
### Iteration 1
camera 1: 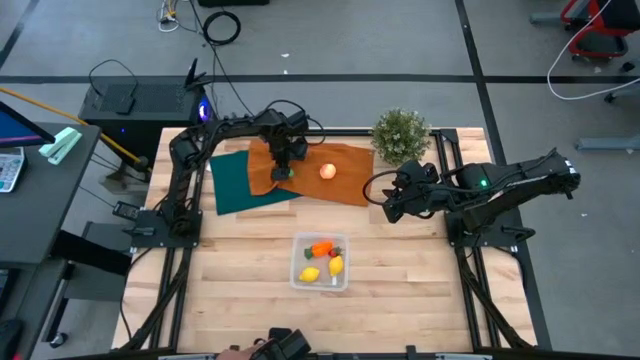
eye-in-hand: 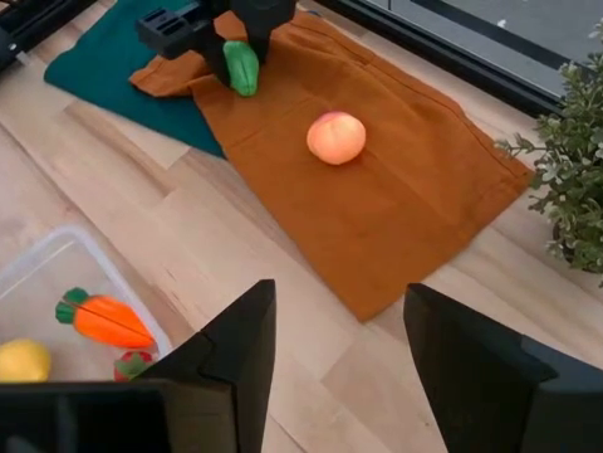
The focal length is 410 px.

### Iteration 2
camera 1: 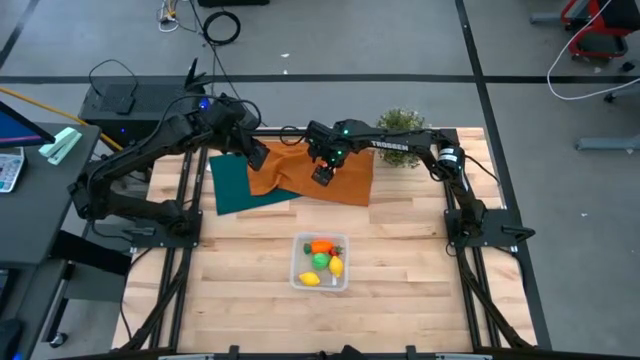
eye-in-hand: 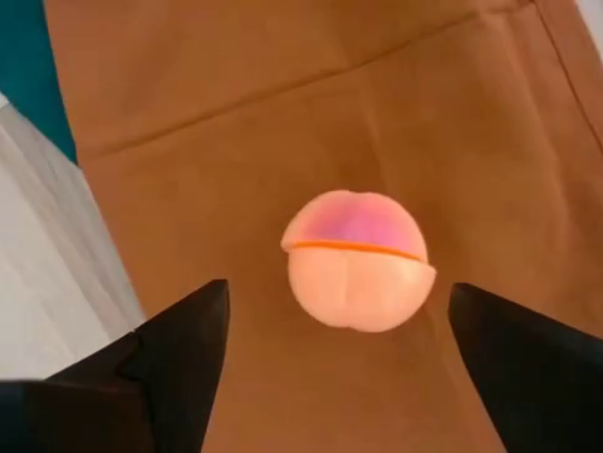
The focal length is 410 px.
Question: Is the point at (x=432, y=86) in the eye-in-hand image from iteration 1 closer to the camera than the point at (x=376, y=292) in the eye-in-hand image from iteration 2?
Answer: no

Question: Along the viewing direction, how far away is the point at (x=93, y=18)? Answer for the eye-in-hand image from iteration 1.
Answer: 56.4cm

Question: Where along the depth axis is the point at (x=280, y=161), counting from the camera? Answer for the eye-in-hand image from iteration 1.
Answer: 43.0cm

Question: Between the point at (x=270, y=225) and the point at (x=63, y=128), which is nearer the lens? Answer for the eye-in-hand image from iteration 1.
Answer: the point at (x=270, y=225)

